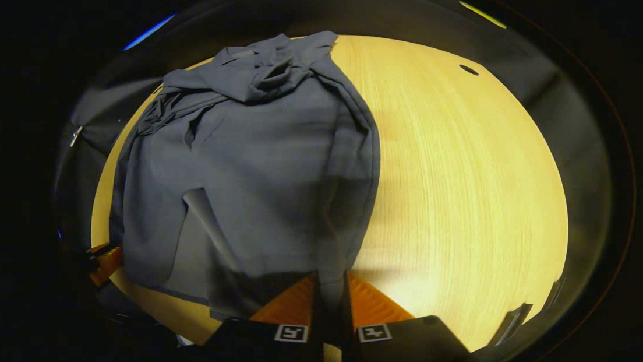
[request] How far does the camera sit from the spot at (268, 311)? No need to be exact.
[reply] Around 78 millimeters.
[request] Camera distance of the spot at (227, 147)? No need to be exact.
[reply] Around 175 millimeters.
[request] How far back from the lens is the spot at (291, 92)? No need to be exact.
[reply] Around 199 millimeters.
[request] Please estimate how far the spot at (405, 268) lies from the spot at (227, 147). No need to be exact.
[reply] Around 208 millimeters.
